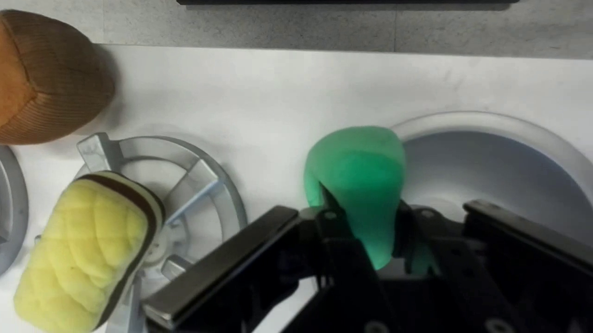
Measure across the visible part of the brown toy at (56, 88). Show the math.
Real span ~ 7.2 cm
Opposite edges: (56, 20), (56, 138)
Apparent span = 138 - 20 = 118 px
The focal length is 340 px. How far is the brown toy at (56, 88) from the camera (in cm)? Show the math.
Distance from the camera = focal length * real span / apparent span = 340 * 7.2 / 118 = 20.7 cm
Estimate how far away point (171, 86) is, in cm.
23.0
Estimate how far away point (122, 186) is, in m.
0.179
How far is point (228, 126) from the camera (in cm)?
22.3
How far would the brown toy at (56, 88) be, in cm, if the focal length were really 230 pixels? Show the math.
Distance from the camera = focal length * real span / apparent span = 230 * 7.2 / 118 = 14.0 cm
